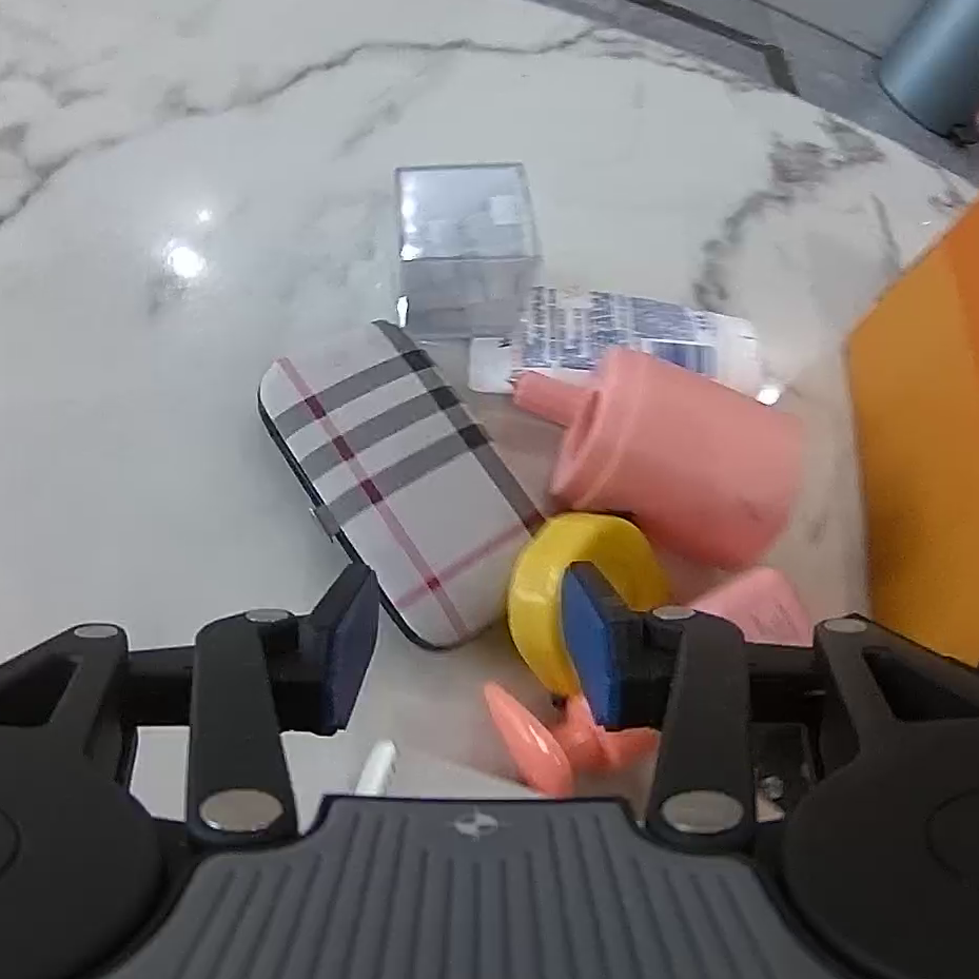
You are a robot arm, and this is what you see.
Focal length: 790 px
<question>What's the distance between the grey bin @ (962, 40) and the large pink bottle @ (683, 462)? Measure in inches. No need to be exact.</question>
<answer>It's about 63 inches.</answer>
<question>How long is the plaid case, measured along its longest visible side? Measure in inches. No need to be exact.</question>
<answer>I'd guess 4 inches.</answer>
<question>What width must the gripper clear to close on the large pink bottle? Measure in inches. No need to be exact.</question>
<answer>roughly 2 inches</answer>
